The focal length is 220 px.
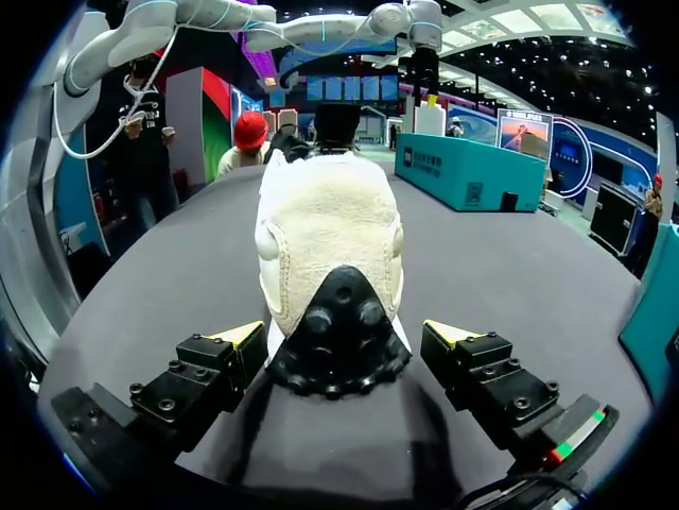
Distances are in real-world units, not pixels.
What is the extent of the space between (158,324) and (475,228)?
1.431ft

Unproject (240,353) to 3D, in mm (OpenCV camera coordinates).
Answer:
(-46, 48, 83)

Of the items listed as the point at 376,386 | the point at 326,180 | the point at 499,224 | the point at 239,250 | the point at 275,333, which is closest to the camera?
the point at 326,180

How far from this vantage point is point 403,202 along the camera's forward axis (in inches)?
17.02

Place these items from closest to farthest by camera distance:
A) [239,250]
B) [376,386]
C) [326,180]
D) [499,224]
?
1. [326,180]
2. [376,386]
3. [239,250]
4. [499,224]

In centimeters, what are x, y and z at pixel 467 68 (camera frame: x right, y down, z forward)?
(374.0, -533.0, 447.7)

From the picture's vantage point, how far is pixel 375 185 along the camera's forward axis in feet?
0.280

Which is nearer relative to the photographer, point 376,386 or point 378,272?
point 378,272

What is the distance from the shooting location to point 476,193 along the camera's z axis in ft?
1.236

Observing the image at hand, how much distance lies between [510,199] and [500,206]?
3.8cm

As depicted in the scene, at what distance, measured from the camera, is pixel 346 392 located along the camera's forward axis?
0.364 feet

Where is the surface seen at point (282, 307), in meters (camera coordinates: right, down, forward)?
(-0.026, 0.027, 0.092)

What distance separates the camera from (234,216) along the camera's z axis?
365 mm

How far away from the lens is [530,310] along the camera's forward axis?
15.8cm

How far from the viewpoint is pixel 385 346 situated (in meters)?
0.108

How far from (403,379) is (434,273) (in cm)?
12.9

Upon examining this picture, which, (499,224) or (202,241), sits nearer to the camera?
(202,241)

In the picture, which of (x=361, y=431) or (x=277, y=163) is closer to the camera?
(x=361, y=431)

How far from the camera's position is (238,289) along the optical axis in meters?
0.195

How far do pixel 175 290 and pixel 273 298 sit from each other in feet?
0.555

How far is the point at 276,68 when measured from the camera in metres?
4.981

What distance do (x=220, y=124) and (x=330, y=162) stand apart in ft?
19.104
